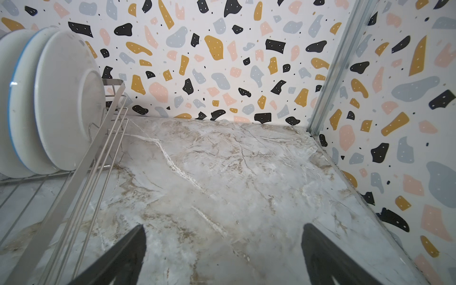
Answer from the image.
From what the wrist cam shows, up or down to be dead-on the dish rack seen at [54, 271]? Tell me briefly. Should be down.
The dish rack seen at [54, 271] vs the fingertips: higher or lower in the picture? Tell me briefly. The dish rack seen at [54, 271] is lower in the picture.
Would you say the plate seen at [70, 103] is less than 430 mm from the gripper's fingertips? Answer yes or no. Yes.
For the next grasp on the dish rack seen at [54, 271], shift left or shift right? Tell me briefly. Left for the dish rack seen at [54, 271].
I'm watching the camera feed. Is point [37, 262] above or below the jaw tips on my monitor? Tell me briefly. Point [37, 262] appears below the jaw tips in the photo.
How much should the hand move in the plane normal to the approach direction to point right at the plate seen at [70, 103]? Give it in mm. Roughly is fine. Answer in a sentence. Go 196 mm left and 36 mm up.
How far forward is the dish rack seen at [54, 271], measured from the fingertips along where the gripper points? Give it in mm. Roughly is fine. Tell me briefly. The dish rack seen at [54, 271]: 40 mm.
